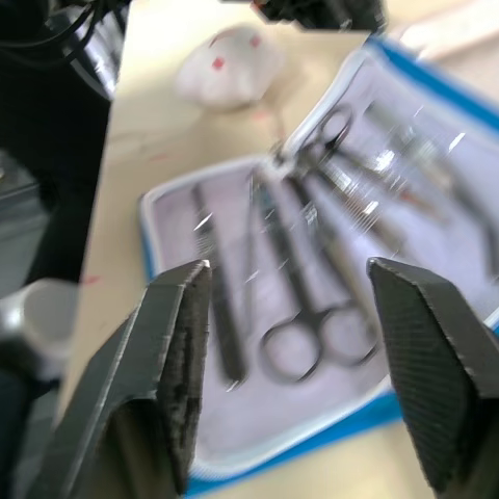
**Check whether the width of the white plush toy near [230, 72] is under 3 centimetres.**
No

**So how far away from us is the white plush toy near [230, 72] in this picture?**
29.8 centimetres from the camera.

